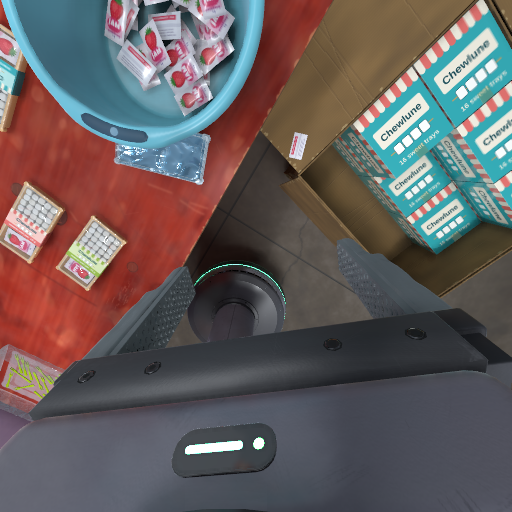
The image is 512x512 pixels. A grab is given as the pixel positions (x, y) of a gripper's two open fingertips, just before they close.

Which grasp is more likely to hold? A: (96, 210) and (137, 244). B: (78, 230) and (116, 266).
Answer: B

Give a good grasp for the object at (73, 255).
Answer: [[73, 237], [114, 268]]

